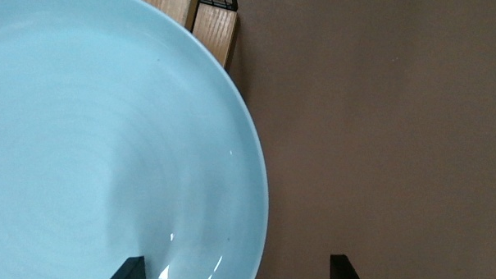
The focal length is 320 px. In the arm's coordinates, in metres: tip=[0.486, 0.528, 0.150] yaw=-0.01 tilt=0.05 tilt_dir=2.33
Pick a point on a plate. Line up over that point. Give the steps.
Plate: at (128, 152)
Where the gripper would land: (237, 261)
Offset right in the image ≈ -0.048 m
Offset up in the image ≈ 0.059 m
Image right, in the arm's axes = (cos(yaw), sin(yaw)) = (cos(-0.01), sin(-0.01)) = (1.000, -0.010)
Image up, in the arm's axes = (-sin(yaw), cos(yaw)) = (0.010, 1.000)
Move = offset right × image right + offset up × image up = -0.048 × (1.000, -0.010) + 0.059 × (0.010, 1.000) = (-0.047, 0.059) m
New position = tip + move = (0.486, 0.528) + (-0.047, 0.059) = (0.439, 0.587) m
Length of the move = √((-0.047)² + 0.059²) = 0.075 m
Lined up before the move (within 0.02 m)? 0.075 ≥ 0.02, so no
